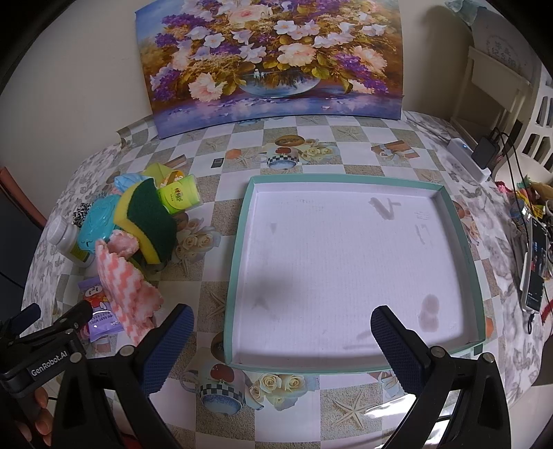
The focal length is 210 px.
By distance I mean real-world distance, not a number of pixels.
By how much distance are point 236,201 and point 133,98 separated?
1.730 ft

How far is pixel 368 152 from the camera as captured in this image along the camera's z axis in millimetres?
324

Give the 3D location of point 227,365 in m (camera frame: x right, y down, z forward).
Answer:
(-0.055, 0.128, 0.190)

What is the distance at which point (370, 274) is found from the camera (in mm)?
222

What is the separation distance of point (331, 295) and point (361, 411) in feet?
0.441

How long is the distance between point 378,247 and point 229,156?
285mm

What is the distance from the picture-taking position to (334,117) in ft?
1.271

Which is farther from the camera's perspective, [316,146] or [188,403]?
[316,146]

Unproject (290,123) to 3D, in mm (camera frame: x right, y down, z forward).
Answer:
(21, -248, 387)

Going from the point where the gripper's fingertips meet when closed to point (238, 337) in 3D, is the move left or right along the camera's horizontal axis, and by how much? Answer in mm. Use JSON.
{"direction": "left", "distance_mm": 44}

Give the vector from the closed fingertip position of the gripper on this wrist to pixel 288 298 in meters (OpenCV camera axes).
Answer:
(0.007, 0.022, 0.090)

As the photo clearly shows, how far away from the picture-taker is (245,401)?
0.171 m

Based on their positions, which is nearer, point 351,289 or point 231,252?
point 351,289

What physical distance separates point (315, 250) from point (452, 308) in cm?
19.3

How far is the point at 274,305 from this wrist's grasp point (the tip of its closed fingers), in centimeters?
9.2

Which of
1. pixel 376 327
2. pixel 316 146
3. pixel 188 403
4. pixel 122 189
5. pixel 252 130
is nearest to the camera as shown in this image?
pixel 376 327

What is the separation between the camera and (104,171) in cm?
41.5

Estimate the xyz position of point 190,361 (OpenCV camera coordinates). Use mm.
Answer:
(-100, 131, 194)

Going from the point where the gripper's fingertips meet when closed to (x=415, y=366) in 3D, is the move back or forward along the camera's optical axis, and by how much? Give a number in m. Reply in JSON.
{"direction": "back", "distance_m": 0.073}

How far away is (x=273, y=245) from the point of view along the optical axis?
25.1 centimetres

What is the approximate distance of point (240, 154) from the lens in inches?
13.69

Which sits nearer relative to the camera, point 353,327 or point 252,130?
point 353,327

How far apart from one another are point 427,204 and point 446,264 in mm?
100

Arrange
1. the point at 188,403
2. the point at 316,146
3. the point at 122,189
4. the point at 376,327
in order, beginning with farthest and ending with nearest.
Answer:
the point at 316,146
the point at 122,189
the point at 188,403
the point at 376,327

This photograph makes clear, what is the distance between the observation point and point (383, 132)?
1.156 ft

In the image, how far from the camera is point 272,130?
1.240ft

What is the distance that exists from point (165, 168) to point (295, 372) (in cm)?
39.0
